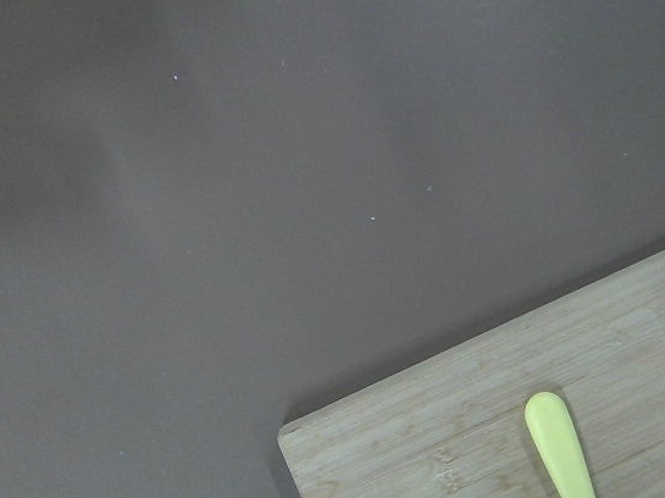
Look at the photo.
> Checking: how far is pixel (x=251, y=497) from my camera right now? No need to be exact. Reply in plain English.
The range from the camera to pixel (x=251, y=497) is 30cm.
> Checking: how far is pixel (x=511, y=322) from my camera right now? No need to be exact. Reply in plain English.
The range from the camera to pixel (x=511, y=322) is 30cm.
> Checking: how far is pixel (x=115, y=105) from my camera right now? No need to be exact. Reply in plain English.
The range from the camera to pixel (x=115, y=105) is 32cm.
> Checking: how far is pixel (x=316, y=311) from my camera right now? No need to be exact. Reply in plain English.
The range from the camera to pixel (x=316, y=311) is 31cm.
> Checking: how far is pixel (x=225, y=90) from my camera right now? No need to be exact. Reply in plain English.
The range from the camera to pixel (x=225, y=90) is 32cm.
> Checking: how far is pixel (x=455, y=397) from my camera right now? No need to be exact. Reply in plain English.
The range from the camera to pixel (x=455, y=397) is 29cm.
